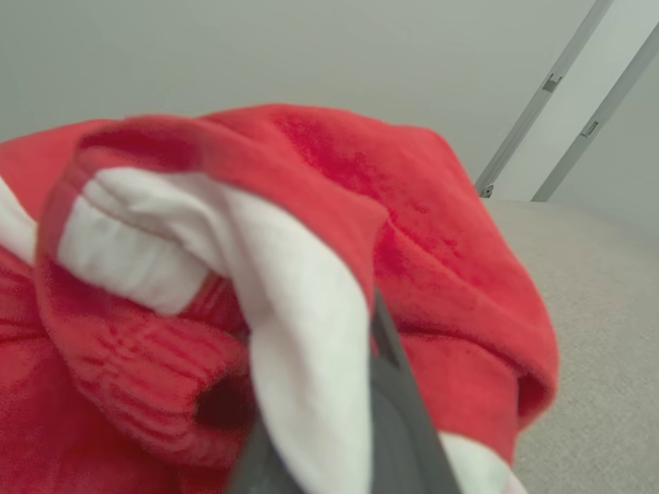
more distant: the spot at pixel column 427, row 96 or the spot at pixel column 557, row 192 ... The spot at pixel column 557, row 192.
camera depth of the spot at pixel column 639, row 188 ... 85.6 cm.
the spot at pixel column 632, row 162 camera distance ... 90.1 cm.
